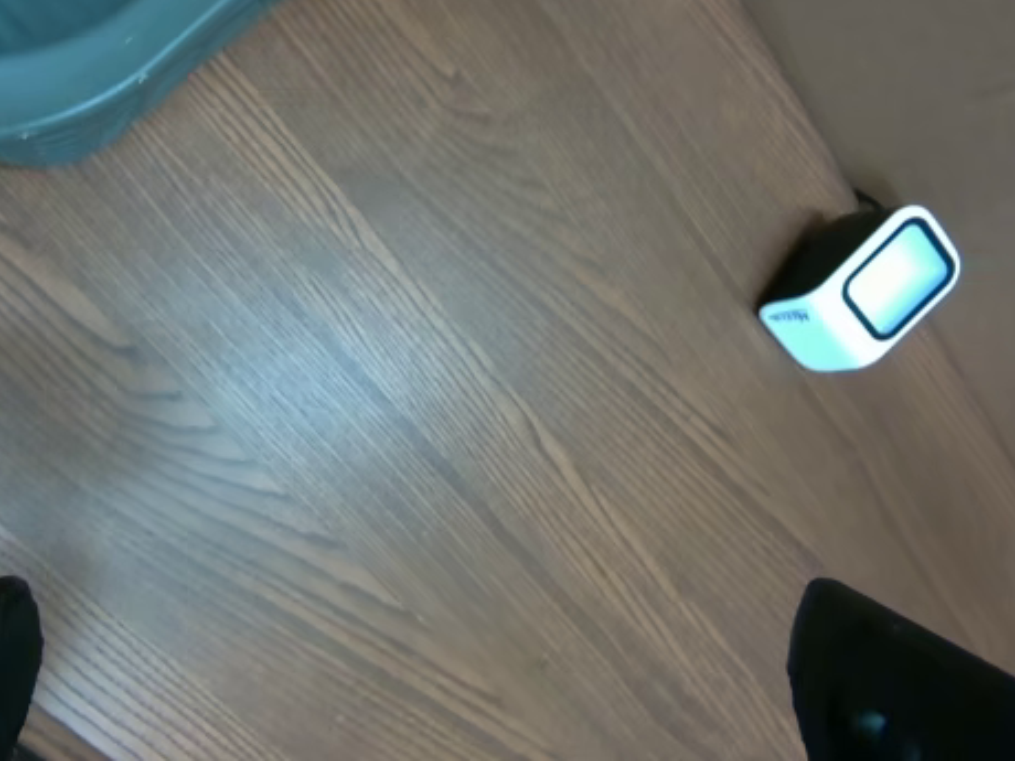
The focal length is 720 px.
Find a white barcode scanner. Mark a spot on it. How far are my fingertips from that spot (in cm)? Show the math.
Where the fingertips would meet: pixel (396, 620), depth: about 9.5 cm
White barcode scanner: pixel (868, 274), depth: about 55.0 cm
Ahead = object depth - fingertip depth = 55.0 - 9.5 = 45.5 cm
Right of the fingertips: about 36.1 cm
Down from the fingertips: about -10.5 cm
Total distance = sqrt(ahead^2 + right^2 + down^2) = sqrt(45.5^2 + 36.1^2 + (-10.5)^2) = 59.0 cm
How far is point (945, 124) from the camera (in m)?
0.551
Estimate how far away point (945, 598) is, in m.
0.713
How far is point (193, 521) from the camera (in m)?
0.439
